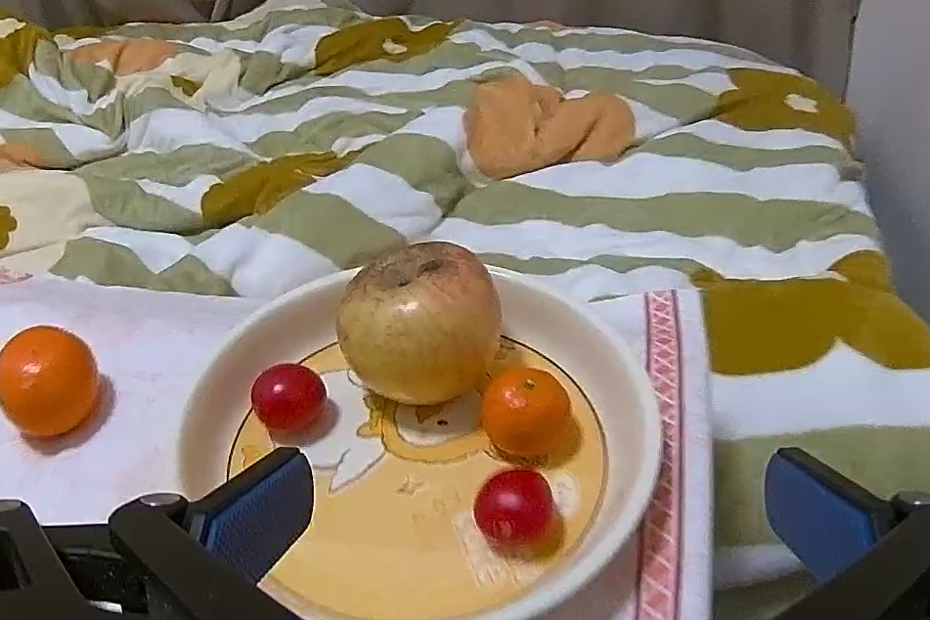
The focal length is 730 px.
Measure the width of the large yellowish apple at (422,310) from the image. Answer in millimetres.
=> about 68 mm
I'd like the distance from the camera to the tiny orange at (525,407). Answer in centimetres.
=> about 28.8 cm
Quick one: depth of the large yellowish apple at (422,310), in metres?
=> about 0.288 m
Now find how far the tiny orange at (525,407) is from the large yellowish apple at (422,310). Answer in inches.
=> about 2.2 in
